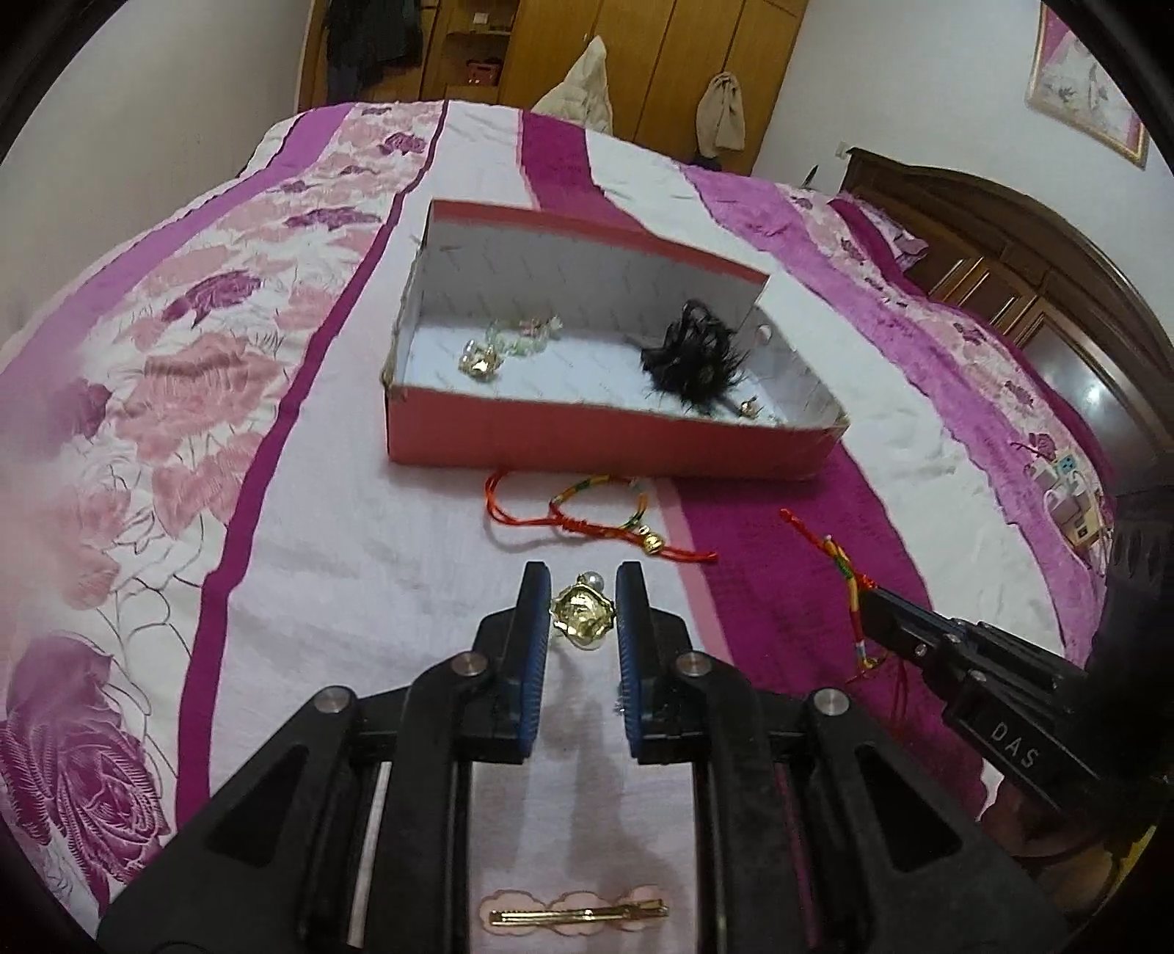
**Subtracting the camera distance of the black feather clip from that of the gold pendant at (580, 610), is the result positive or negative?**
negative

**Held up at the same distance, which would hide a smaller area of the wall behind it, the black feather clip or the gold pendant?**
the gold pendant

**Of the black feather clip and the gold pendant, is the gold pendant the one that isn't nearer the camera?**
no

